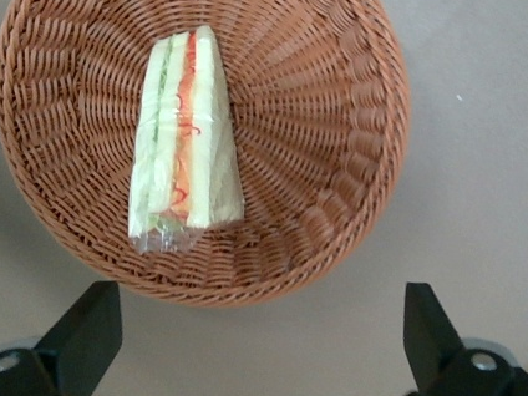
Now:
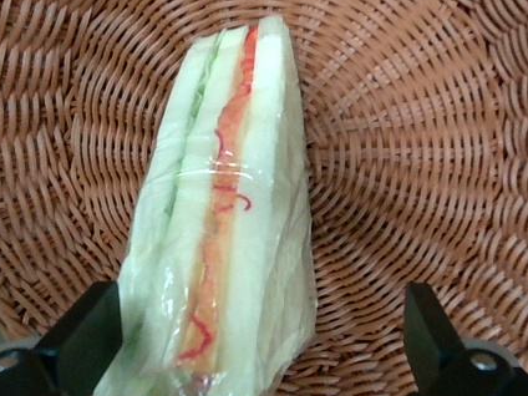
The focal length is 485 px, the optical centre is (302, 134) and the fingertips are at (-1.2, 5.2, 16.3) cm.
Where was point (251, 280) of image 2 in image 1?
[204, 168]
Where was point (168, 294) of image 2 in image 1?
[161, 178]
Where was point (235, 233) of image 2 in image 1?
[194, 146]
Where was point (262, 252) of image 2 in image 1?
[209, 154]
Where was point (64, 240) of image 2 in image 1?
[79, 172]
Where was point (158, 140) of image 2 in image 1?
[143, 102]
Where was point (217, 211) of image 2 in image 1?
[182, 136]
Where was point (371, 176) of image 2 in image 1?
[269, 121]
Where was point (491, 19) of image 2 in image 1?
[335, 23]
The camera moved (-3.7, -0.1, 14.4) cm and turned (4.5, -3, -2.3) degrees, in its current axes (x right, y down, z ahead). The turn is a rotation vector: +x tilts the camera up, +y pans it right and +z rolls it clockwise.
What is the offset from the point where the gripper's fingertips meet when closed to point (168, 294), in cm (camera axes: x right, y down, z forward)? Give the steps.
In image 1: (161, 178)
Lens distortion: small
Corrected for the turn = (161, 178) rotated by (-4.5, 3, 2.3) degrees = (185, 211)
Shift in y = 211 - 294 = -83 px
Pixels from centre = 211 - 134 = 77 px
Depth = (focal length × move down - pixels from centre × move ahead) / shift = (485 × (-0.1) - 77 × 14.4) / (-83) = (-48.5 - 1108.8) / (-83) = -1157.3 / (-83) = 13.9 cm
Right of the camera = (x - centre x) × depth / focal length = (168 - 302) × 13.9 / 485 = -3.8 cm
Down from the camera = (y - centre y) × depth / focal length = (294 - 134) × 13.9 / 485 = 4.6 cm
From the fingertips = (right, down, depth) - fingertips = (-3.8, 4.6, 13.9) - (-1.2, 5.2, 16.3) = (-2.6, -0.6, -2.4) cm
Between the fingers? maybe
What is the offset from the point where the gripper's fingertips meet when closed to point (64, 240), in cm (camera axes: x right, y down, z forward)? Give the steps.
In image 1: (79, 172)
Lens distortion: small
Corrected for the turn = (79, 172) rotated by (-4.5, 3, 2.3) degrees = (105, 201)
Shift in x = 105 - 64 = 41 px
Pixels from centre = 105 - 302 = -197 px
Depth = (focal length × move right - pixels from centre × move ahead) / shift = (485 × (-3.7) - (-197) × 14.4) / 41 = (-1794.5 - (-2836.8)) / 41 = 1042.3 / 41 = 25.4 cm
Right of the camera ≈ -12.6 cm
Down from the camera ≈ 5.7 cm
From the fingertips = (right, down, depth) - fingertips = (-12.6, 5.7, 25.4) - (-1.2, 5.2, 16.3) = (-11.4, 0.5, 9.1) cm
Between the fingers? no
